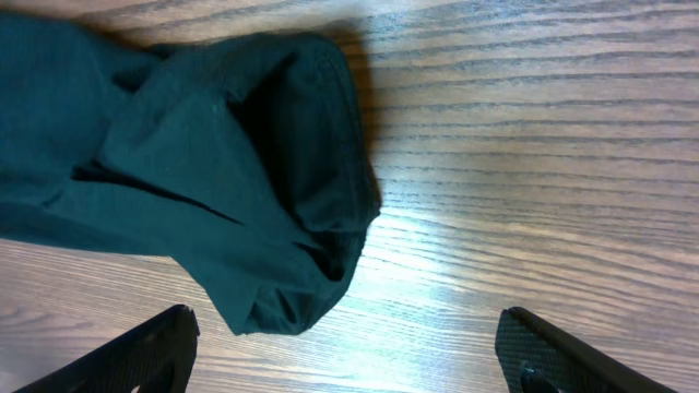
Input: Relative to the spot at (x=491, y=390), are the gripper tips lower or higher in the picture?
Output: Higher
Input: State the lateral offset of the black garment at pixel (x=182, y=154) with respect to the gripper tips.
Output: Left: 8.9 centimeters
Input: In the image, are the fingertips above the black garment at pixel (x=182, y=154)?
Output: No
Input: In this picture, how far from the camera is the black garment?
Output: 19.0 centimeters
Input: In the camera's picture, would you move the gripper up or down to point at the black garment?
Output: Up
